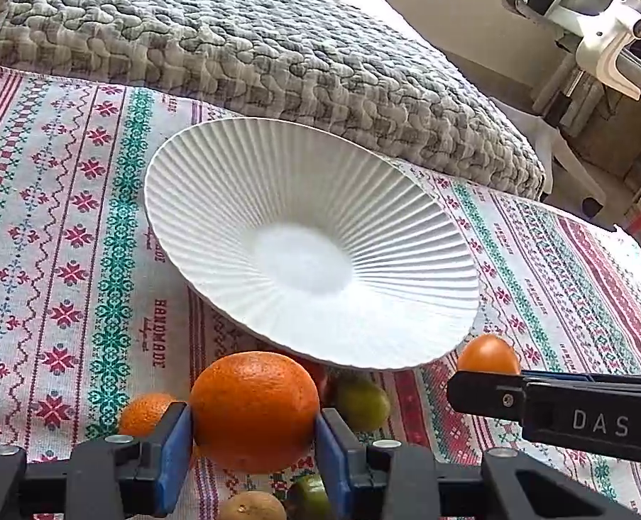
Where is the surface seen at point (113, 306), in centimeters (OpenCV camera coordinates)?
(-10.5, 2.3, 25.5)

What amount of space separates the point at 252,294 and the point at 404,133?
29.4cm

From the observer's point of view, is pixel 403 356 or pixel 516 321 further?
pixel 516 321

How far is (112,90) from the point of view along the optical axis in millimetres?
359

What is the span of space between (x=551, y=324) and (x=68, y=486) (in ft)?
1.34

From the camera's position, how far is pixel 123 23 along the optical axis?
1.284 ft

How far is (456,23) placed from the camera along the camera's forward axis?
1.98 metres

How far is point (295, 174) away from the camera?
372 mm

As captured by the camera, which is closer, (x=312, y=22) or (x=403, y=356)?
(x=403, y=356)

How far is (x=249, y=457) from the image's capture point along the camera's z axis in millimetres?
140

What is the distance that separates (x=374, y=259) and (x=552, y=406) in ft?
0.71

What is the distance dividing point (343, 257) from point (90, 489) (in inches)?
11.24

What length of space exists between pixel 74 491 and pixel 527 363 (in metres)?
0.34

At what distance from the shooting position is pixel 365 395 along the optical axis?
0.25 m

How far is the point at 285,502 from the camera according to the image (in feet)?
0.72

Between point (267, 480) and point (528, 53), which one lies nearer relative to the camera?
point (267, 480)

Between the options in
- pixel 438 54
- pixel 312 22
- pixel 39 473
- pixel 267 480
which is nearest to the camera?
pixel 39 473

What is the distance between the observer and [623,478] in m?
0.31

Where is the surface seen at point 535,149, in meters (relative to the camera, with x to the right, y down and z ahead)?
(0.670, -0.345, 1.520)

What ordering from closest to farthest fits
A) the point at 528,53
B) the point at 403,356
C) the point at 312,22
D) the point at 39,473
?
the point at 39,473 → the point at 403,356 → the point at 312,22 → the point at 528,53

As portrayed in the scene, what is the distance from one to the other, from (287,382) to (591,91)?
80.17 inches

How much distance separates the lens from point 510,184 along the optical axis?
577mm

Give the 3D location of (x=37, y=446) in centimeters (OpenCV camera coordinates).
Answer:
(-11.9, 7.9, 19.2)
